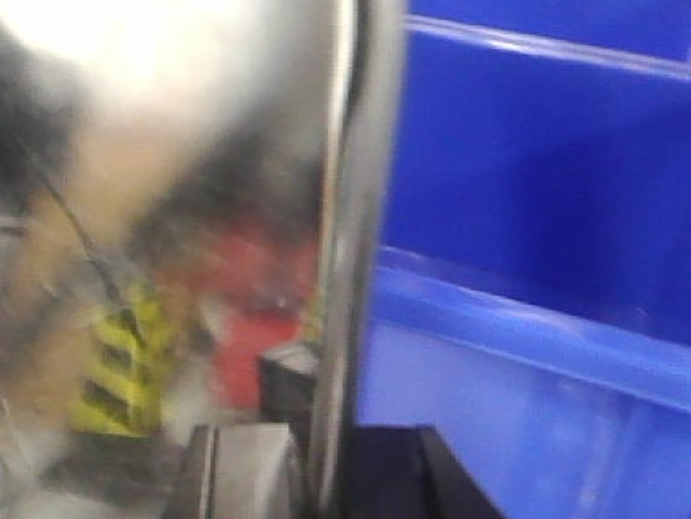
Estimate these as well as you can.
How far back is pixel [486, 6] relative to pixel [496, 374], as seen by the camera? Answer in m. Number only. 0.504
Could you estimate how far the blue bins at [574, 202] is from the camera? Answer in m. Number only. 0.643
I need the depth offset of pixel [592, 64] relative to pixel [376, 392], please. Answer in m. Number only. 0.231
0.18m — is pixel [62, 22] closer than that to the camera? True or false? False
Need depth of pixel [160, 140] from the camera. Answer in m. Number only. 0.227
distance from camera to pixel [107, 49]? Answer in m. Number only. 0.251
